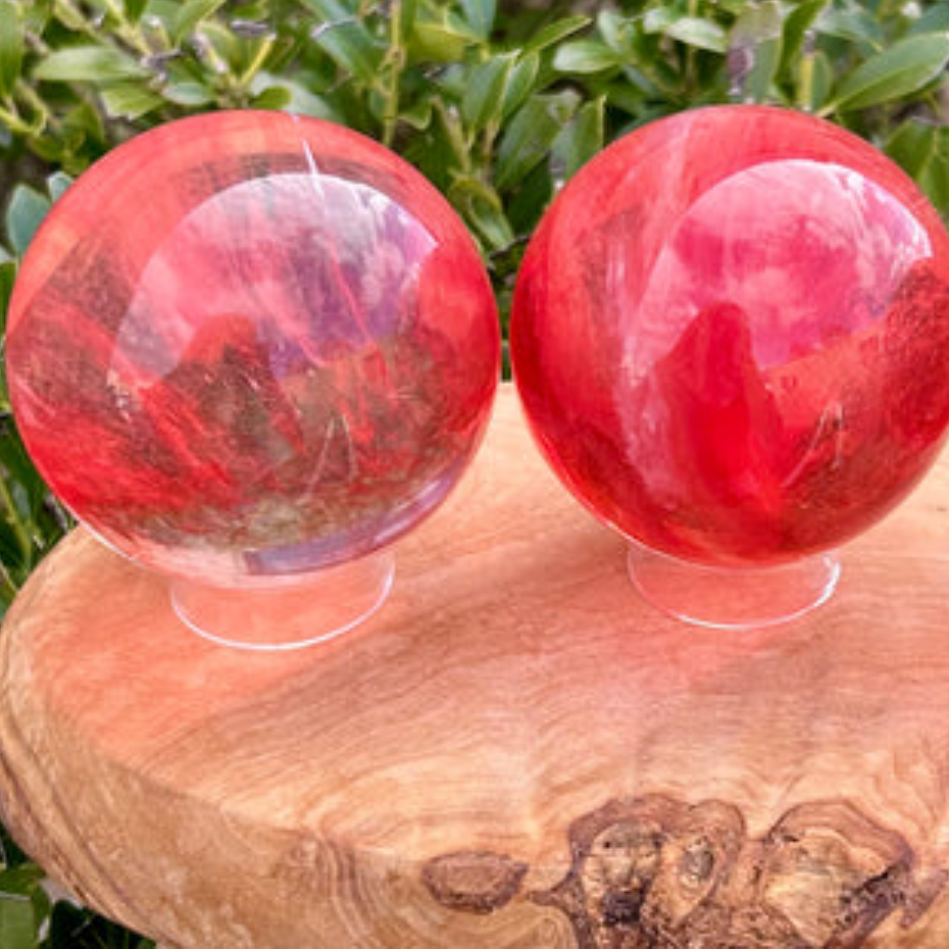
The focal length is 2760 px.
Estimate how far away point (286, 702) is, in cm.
37.7
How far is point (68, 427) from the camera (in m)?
0.36
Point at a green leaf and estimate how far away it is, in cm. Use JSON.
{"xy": [895, 71], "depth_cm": 45.6}
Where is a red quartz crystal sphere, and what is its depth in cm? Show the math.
Pixel: (252, 344)
Endpoints: (7, 368), (497, 326)
Size in the image = √((497 - 7)² + (368 - 326)²) = 492 px
True size ≈ 6.4 cm
Depth = focal length × true size / size in the image = 2760 × 6.4 / 492 = 35.9 cm
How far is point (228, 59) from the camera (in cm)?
46.2
